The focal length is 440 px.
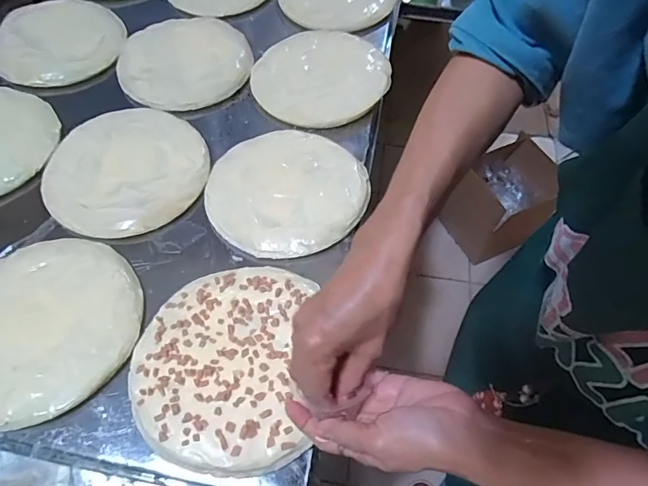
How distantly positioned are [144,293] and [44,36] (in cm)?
49.4

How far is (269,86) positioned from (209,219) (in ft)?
0.81

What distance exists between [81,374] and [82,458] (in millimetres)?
74

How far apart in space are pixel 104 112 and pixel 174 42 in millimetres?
174

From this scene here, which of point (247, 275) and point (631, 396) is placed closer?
point (631, 396)

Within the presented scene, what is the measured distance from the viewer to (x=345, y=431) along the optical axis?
1.034 ft

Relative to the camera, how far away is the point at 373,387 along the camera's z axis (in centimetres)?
35.2

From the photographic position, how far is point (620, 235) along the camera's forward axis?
26.4 centimetres

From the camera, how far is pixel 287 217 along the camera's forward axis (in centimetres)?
52.5

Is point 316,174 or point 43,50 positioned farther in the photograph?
point 43,50

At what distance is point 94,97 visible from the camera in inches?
25.40

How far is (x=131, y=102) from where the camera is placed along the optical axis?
631mm

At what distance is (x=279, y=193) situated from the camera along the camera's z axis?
543mm

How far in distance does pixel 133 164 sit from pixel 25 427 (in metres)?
0.32

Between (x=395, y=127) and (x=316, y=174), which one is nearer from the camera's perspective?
(x=316, y=174)

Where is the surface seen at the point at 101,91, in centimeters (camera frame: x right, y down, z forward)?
(-33.6, -22.9, 65.8)

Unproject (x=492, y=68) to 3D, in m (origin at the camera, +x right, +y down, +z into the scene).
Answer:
(0.124, -0.130, 0.333)

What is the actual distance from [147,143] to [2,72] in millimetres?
280

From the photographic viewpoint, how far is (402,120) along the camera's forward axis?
1.98 m

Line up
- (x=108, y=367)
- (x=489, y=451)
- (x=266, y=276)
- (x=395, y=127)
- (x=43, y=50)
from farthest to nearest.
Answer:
(x=395, y=127) > (x=43, y=50) > (x=266, y=276) > (x=108, y=367) > (x=489, y=451)

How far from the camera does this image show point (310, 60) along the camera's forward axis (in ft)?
2.22

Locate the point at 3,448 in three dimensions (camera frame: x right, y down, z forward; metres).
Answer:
(-0.304, 0.195, 0.406)

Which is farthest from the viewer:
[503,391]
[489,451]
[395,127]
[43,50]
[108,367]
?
[395,127]
